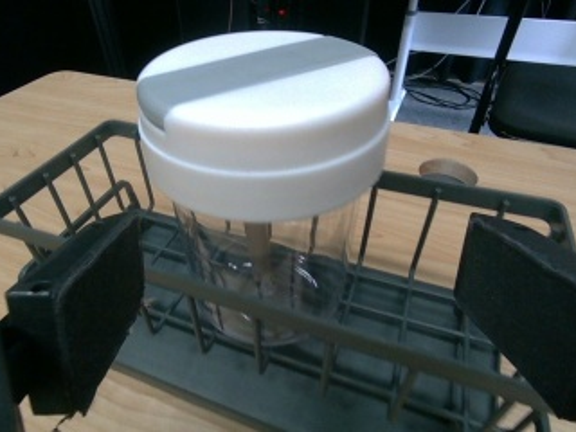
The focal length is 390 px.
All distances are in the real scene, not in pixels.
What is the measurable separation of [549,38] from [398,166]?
1644mm

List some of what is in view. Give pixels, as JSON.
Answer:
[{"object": "dark wire basket", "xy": [51, 193]}]

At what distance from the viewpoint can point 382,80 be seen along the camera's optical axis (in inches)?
4.60

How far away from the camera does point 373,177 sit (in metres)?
0.123

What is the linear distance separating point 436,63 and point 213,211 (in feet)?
6.980

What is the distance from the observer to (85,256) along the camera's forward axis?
66 millimetres

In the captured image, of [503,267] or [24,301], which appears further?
[503,267]

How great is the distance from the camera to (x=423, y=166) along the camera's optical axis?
0.369 metres

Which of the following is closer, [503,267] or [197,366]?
[503,267]

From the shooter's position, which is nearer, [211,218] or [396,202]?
[211,218]

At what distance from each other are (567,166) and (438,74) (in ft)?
5.984

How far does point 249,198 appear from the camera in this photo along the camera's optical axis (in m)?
0.106

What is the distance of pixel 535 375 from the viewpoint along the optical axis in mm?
74

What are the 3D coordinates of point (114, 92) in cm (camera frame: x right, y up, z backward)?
(-22.9, 16.2, -49.9)

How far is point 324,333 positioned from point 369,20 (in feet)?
6.890

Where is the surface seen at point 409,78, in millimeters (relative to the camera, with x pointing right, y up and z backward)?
(602, 686, -1990)

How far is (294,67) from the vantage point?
123mm

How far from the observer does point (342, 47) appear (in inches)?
5.41
